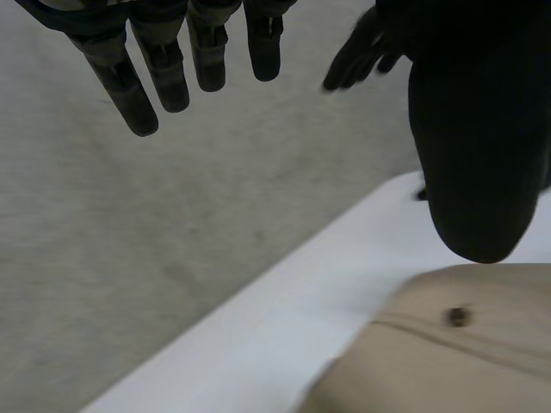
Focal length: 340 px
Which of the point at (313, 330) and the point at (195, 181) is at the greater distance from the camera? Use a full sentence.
Depth comparison of the point at (313, 330) and the point at (195, 181): the farther is the point at (195, 181).
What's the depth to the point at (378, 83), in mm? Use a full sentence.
The image puts the point at (378, 83) at a depth of 931 millimetres.
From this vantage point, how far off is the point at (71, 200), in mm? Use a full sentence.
The camera depth at the point at (71, 200) is 546 millimetres.
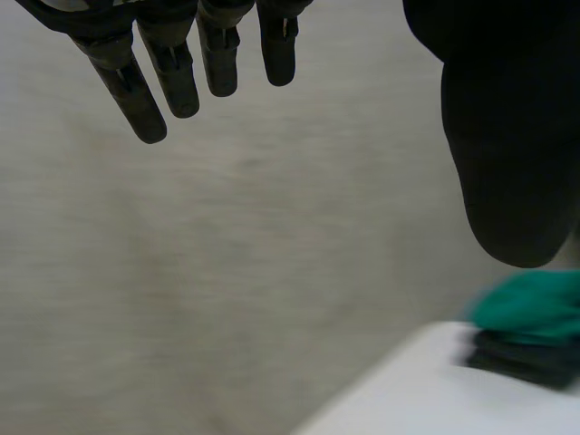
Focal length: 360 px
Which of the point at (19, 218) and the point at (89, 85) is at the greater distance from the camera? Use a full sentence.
Depth comparison of the point at (19, 218) and the point at (89, 85): the farther is the point at (89, 85).
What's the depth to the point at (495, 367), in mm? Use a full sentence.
The image puts the point at (495, 367) at a depth of 617 millimetres.
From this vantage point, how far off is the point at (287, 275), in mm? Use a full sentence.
The camera depth at the point at (287, 275) is 800 millimetres.
